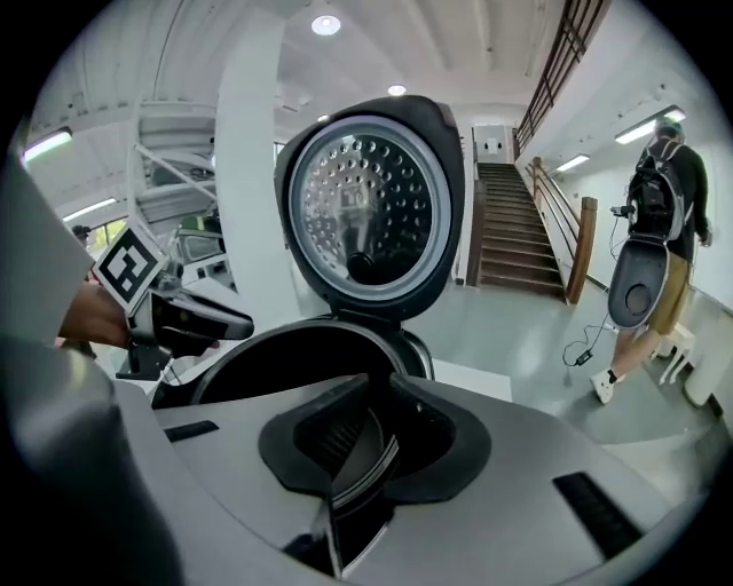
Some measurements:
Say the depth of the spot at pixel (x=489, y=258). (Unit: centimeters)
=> 222.0
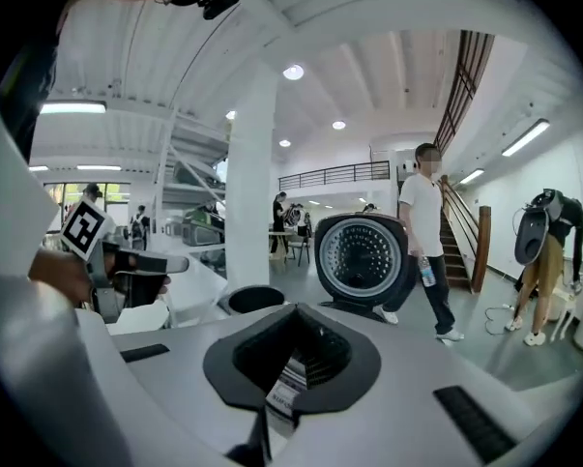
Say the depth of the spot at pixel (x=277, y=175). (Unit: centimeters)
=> 781.5
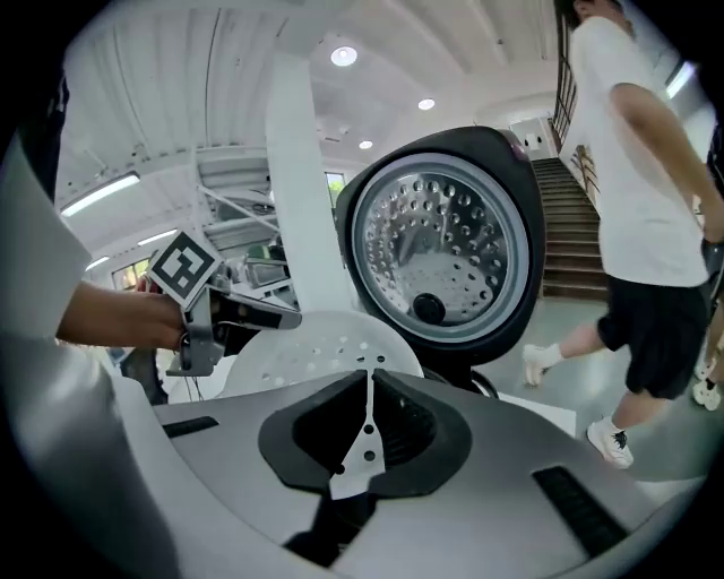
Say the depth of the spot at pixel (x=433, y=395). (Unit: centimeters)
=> 7.0
